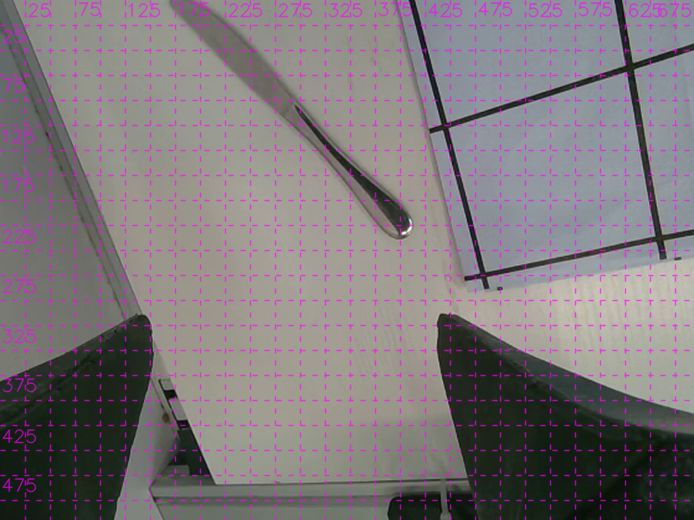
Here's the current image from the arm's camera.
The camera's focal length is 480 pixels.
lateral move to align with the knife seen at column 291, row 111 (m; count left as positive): 0.002
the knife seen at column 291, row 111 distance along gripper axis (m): 0.161
